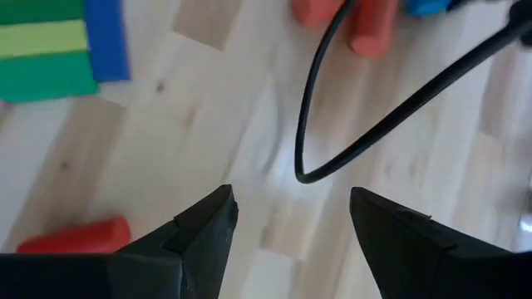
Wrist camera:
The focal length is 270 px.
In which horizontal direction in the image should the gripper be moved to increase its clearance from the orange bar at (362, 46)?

Left.

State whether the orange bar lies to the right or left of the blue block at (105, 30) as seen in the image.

Right.

